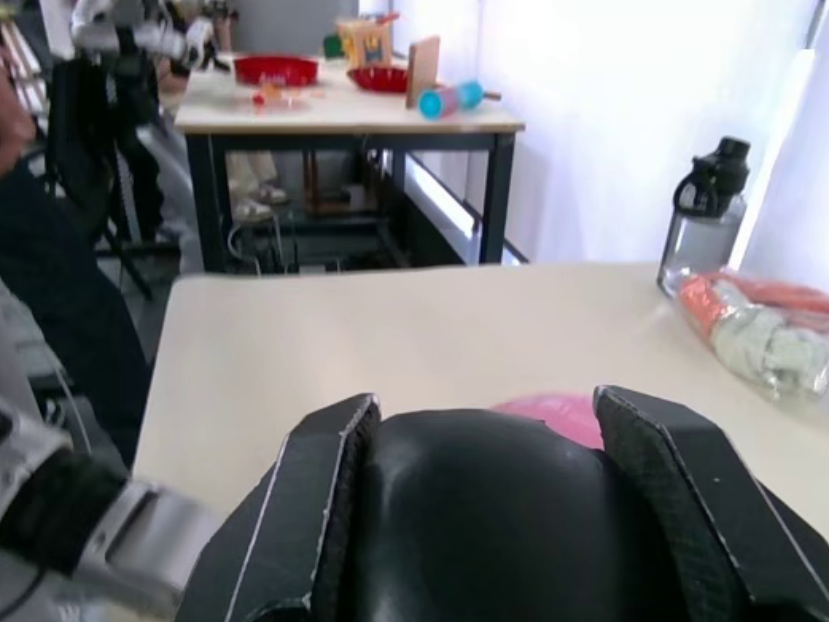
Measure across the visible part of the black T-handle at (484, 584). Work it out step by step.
Actual size ~ 3.7 cm
Edges: (346, 584), (678, 584)
Apparent size = 678 - 346 = 332 px
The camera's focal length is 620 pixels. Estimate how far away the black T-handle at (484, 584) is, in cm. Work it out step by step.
Depth = focal length * actual size / apparent size = 620 * 3.7 / 332 = 6.9 cm
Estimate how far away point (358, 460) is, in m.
0.082
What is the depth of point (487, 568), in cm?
6.6
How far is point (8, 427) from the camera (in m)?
0.327
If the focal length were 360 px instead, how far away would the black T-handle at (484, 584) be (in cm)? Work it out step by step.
Depth = focal length * actual size / apparent size = 360 * 3.7 / 332 = 4.0 cm
